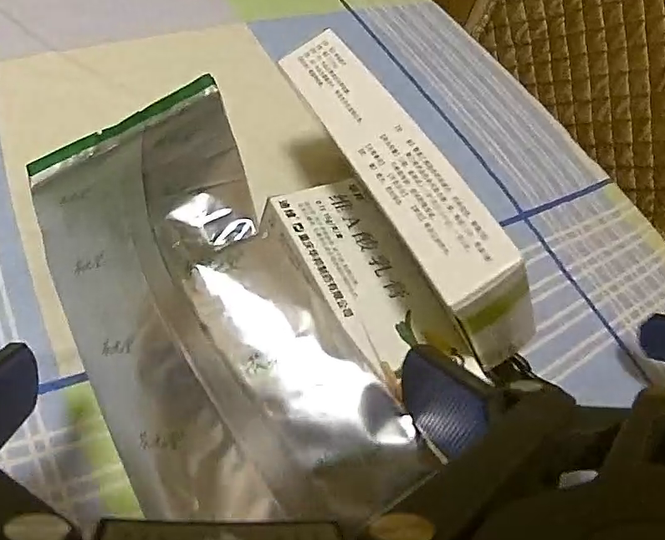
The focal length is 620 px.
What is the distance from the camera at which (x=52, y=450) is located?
0.175m

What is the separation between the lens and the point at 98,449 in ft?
0.592

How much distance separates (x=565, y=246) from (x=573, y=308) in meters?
0.037

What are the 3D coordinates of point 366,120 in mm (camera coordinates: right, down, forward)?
(12, -48, 199)

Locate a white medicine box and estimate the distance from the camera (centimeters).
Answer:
(401,188), 18.4 centimeters

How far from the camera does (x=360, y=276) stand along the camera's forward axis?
0.214 meters

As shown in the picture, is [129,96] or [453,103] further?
[453,103]

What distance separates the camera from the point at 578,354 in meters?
0.258

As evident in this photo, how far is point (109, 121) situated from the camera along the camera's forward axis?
26.0 cm

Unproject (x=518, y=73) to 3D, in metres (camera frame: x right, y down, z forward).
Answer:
(0.266, -0.263, 0.812)

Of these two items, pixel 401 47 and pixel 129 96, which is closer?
pixel 129 96

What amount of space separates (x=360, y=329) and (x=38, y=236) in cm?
12.4

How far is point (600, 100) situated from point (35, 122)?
691mm

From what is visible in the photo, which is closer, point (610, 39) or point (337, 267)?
point (337, 267)

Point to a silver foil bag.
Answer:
(200, 297)

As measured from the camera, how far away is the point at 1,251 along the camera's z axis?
20.7 cm

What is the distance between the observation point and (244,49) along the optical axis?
317 millimetres

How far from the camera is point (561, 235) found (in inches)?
11.85

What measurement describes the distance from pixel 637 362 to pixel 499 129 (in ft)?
0.489
